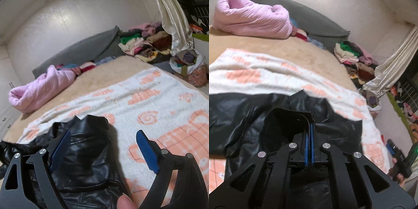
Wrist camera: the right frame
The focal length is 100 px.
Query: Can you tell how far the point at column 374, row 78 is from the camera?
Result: 164.7 cm
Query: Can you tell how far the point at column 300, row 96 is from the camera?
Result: 33.5 cm
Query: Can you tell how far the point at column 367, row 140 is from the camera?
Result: 44.7 cm
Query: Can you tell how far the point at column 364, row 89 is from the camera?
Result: 163.5 cm
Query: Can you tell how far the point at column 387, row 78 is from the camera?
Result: 144.0 cm
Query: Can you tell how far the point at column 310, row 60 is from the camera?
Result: 75.7 cm
